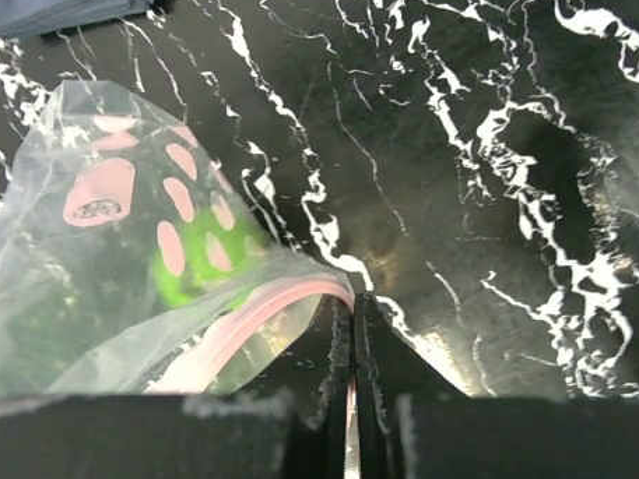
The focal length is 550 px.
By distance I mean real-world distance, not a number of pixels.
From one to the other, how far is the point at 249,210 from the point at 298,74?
10.9cm

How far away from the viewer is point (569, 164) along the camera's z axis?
0.325m

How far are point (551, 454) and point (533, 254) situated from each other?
337mm

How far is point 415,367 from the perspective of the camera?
0.306 feet

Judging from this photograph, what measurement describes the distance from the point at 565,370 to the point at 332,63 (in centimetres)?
26.1

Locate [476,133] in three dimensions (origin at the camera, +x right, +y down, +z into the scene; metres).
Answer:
(0.101, -0.069, 0.346)

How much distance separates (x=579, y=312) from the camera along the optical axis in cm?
33.9

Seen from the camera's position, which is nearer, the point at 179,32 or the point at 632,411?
the point at 632,411

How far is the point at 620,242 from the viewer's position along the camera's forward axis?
1.052ft

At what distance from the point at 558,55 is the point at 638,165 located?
8.1 centimetres

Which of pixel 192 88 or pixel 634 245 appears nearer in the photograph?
pixel 634 245

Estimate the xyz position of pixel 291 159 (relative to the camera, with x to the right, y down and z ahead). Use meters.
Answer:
(-0.020, -0.059, 0.407)

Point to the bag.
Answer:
(116, 254)

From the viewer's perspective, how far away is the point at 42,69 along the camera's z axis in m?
0.497

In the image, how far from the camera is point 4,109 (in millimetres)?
528

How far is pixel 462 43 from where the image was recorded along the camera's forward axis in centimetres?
33.9

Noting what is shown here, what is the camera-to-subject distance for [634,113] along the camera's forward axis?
11.98 inches
